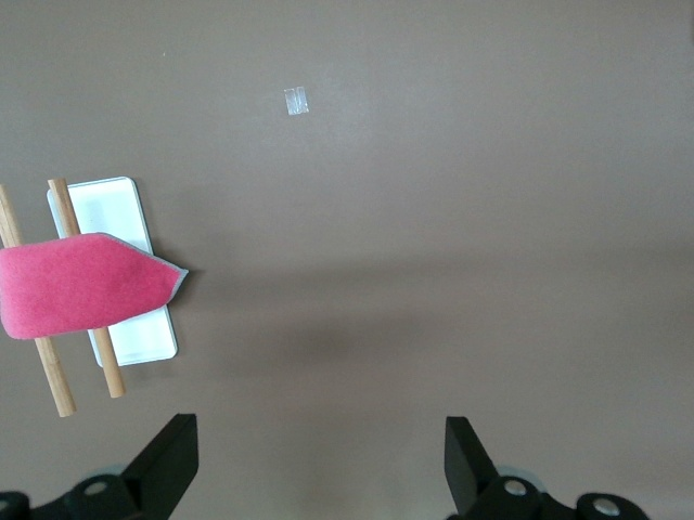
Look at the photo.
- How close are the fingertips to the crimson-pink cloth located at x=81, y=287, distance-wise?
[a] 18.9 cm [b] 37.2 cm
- [b]
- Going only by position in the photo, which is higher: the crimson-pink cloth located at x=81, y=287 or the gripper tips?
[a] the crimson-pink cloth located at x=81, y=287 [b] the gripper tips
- [a]
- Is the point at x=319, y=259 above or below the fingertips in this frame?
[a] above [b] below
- [a]
